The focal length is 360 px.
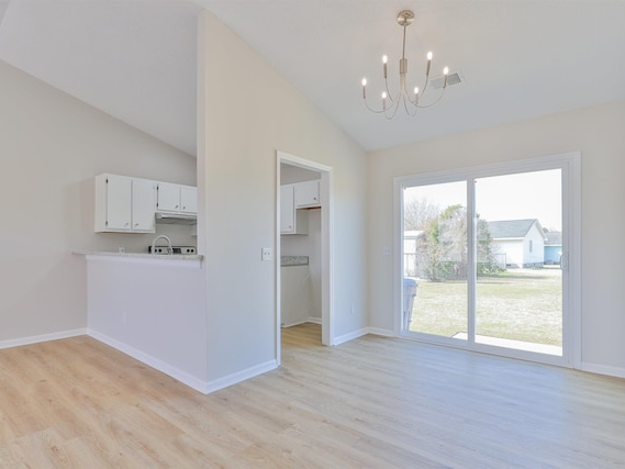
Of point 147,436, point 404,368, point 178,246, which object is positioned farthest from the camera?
point 178,246

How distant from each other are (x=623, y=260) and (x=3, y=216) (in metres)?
6.24

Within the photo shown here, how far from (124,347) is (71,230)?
180 centimetres

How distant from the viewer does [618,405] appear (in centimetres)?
258

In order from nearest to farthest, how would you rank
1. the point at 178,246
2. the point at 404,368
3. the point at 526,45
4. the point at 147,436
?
the point at 147,436 → the point at 526,45 → the point at 404,368 → the point at 178,246

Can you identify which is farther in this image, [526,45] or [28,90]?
[28,90]

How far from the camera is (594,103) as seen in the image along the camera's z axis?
3.25 metres

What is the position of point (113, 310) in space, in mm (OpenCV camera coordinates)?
(-2282, 868, 4059)

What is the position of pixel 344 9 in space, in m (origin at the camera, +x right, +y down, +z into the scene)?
(0.24, -1.68, 2.68)

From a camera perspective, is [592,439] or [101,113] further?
[101,113]

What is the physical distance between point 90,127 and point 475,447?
534 cm

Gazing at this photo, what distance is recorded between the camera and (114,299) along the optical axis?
13.2ft

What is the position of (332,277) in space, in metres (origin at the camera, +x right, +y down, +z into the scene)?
(0.22, 0.49, 4.13)

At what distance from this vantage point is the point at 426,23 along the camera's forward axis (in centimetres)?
269

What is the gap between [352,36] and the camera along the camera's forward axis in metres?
2.93

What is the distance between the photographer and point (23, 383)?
116 inches

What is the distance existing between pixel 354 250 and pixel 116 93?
346 cm

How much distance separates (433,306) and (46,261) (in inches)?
185

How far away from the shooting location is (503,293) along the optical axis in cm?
375

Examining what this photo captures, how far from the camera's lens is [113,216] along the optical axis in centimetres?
453

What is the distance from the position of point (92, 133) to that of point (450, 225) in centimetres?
469

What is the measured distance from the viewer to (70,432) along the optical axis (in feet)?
7.17

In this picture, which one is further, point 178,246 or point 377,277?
point 178,246
